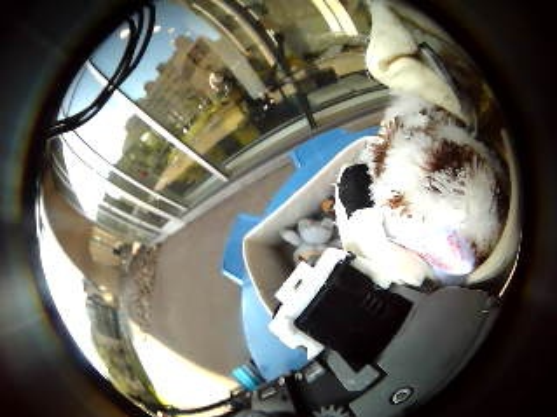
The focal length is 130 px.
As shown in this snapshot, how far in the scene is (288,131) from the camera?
4.672ft

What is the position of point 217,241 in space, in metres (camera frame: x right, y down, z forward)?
(-0.837, 0.458, 1.708)

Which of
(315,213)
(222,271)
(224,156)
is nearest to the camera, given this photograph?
(315,213)

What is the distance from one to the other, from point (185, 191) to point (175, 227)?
120.9 cm

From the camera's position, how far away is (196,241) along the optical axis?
1972 millimetres

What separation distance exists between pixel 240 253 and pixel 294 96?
1.50 m

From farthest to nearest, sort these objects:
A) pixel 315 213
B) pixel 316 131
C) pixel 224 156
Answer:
pixel 224 156 → pixel 316 131 → pixel 315 213

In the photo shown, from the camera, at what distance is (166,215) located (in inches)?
82.18

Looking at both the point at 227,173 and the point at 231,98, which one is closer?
the point at 231,98

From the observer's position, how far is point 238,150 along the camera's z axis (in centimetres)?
153.8

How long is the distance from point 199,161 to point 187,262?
1.66m

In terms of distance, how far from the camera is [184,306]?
59.71 inches

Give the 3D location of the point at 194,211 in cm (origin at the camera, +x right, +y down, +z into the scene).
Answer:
(-150.2, 6.7, 215.2)

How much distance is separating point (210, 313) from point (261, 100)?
8.125 feet

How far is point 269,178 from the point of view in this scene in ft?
5.66

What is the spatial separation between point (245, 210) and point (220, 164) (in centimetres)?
69.0

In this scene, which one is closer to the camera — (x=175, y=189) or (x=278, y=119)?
(x=278, y=119)

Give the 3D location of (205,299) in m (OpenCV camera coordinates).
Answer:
(-0.962, 1.200, 1.398)

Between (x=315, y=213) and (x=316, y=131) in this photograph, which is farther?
(x=316, y=131)

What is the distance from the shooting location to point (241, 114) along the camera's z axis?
3.771 ft

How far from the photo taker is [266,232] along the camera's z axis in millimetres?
304

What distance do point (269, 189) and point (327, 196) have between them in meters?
1.36

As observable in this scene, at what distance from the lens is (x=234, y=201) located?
1.88 metres
